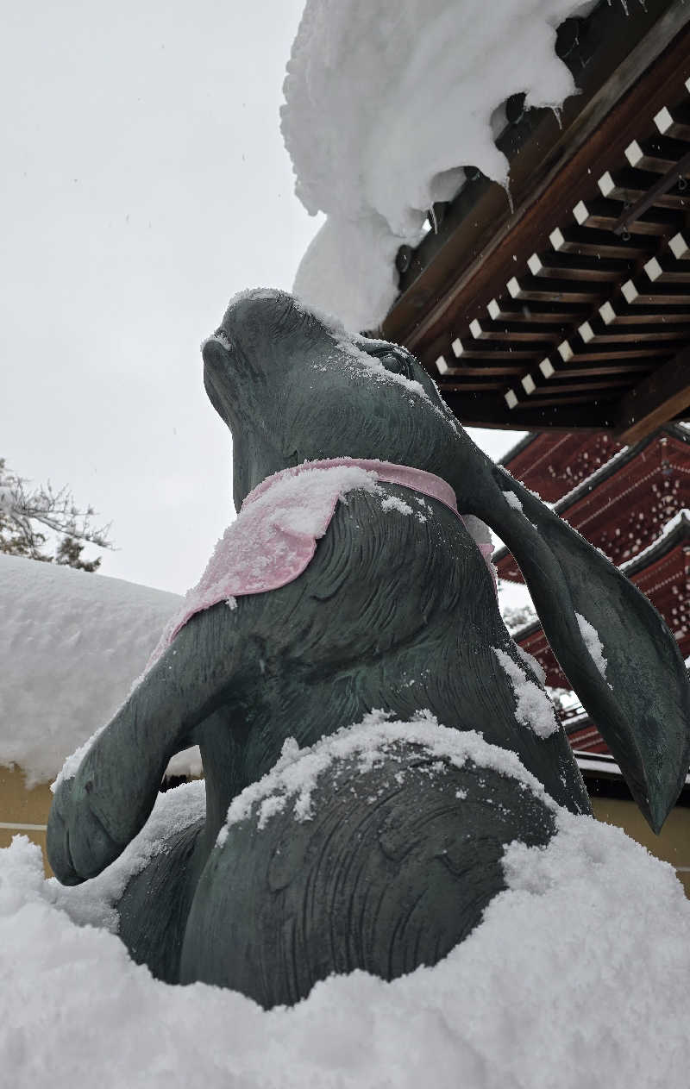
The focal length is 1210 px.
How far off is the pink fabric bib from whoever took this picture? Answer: 3.8 feet
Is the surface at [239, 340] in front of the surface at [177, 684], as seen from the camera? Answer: No
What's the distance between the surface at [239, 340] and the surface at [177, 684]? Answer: 1.5 feet
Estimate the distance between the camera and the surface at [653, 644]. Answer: 4.4 feet
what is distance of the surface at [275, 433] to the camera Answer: 4.3 feet
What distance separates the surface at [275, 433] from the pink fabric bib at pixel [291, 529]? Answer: 0.6 feet
